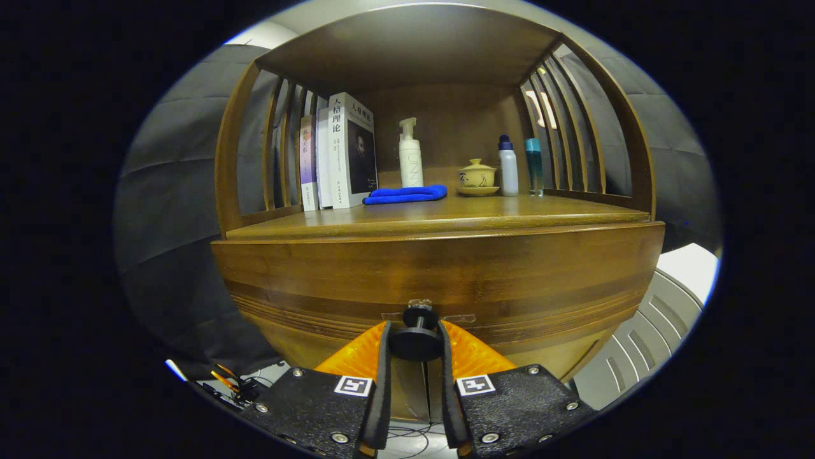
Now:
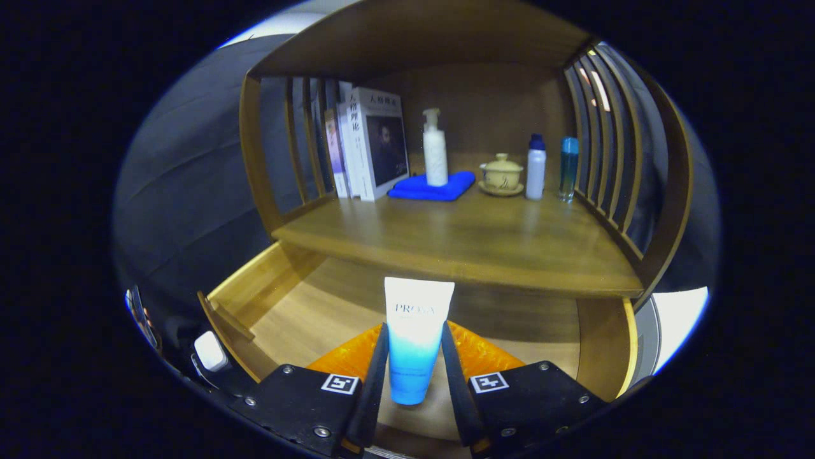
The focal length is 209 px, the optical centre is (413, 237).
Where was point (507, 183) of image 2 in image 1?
[486, 180]
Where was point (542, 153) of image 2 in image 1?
[512, 152]
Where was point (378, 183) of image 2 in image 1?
[353, 191]
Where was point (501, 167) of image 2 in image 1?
[478, 167]
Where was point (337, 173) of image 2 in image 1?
[306, 183]
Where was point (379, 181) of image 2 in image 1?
[353, 189]
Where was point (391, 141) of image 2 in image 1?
[364, 153]
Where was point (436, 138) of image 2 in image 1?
[412, 146]
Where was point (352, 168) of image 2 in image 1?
[325, 174]
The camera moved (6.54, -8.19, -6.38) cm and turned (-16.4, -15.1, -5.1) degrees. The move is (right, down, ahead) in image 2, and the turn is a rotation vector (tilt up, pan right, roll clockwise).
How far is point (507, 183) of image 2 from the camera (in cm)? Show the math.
In image 1: (486, 180)
Lens distortion: too large to triangulate
Estimated depth: about 32.2 cm
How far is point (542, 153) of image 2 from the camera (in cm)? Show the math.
In image 1: (512, 152)
Lens distortion: too large to triangulate
Estimated depth: about 27.0 cm
